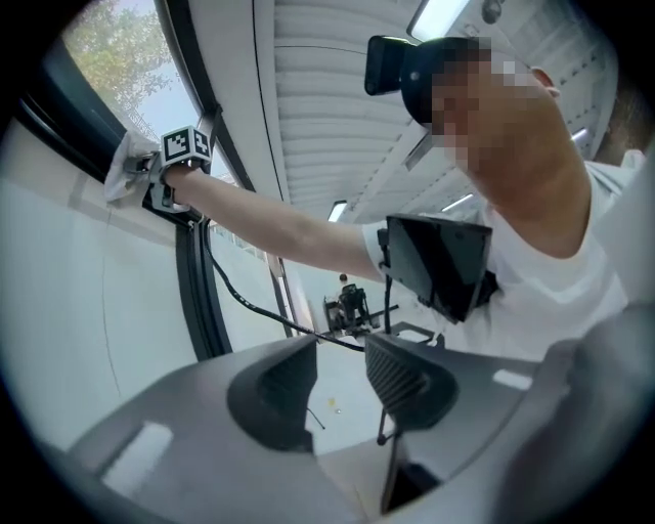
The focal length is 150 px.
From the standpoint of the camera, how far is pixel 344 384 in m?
1.11

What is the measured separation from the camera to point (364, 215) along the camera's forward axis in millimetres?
3321

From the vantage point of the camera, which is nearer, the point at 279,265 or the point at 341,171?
the point at 341,171

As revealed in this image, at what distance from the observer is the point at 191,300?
0.35m

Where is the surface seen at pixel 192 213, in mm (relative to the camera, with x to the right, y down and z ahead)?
(-428, -141, 377)

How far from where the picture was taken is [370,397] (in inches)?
39.51

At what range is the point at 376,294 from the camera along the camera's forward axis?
306.0 cm

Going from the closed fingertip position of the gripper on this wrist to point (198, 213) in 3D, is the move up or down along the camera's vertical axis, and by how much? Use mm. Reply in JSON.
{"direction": "up", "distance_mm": 200}

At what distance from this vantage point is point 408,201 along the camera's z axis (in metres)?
3.06

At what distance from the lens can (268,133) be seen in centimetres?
91.8

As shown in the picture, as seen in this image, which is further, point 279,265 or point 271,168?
point 279,265

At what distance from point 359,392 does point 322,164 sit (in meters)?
2.31

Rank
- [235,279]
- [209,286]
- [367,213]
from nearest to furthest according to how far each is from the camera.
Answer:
[209,286]
[235,279]
[367,213]

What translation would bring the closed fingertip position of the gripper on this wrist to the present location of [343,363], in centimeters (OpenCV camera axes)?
(11.1, 90.1, 112.3)

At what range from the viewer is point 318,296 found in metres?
2.87

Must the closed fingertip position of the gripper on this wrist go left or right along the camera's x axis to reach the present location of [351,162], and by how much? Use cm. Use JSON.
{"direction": "right", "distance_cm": 24.9}

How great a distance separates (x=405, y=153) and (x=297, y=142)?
1256 millimetres

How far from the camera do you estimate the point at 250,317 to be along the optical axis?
2.738 ft

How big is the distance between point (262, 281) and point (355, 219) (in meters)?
2.55

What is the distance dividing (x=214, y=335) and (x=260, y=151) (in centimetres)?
130.8

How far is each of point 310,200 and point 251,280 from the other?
167.7 cm

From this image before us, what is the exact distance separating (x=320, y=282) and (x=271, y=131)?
8.226ft

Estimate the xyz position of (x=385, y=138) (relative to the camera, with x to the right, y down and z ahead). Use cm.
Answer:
(59.1, -128.9, 135.6)

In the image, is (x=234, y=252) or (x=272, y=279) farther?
(x=272, y=279)

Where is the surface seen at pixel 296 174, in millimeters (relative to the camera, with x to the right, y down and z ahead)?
(-396, -985, 1651)

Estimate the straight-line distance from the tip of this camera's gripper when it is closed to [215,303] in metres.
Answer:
0.48

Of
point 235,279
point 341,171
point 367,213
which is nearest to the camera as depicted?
point 235,279
